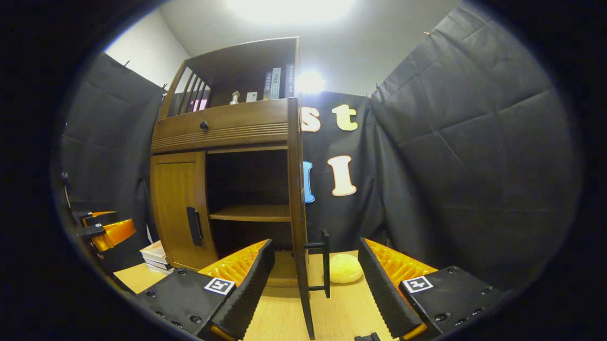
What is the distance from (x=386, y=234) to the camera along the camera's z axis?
97.1cm

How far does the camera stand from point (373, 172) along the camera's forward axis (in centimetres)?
118.6

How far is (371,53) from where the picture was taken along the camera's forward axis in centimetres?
141.7

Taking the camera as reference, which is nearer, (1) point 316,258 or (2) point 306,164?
(1) point 316,258

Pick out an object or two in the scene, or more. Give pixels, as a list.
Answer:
- dark bar handle (327, 267)

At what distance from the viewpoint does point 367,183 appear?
1185 mm

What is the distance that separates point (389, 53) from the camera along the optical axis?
137.8 centimetres

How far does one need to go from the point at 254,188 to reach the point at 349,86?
1380 millimetres

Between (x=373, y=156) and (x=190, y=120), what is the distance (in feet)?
3.819

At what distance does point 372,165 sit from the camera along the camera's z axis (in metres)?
1.200

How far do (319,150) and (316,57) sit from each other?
4.031 feet

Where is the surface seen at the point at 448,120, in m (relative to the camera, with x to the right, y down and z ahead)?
(0.588, -0.235, 0.495)

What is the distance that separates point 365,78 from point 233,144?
63.50 inches

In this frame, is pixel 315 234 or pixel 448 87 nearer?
pixel 448 87

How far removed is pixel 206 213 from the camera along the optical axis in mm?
444

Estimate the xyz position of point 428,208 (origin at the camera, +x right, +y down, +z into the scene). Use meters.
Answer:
(0.608, 0.218, 0.672)

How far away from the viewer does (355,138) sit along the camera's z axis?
1.249m

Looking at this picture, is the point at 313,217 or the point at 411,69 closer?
the point at 411,69
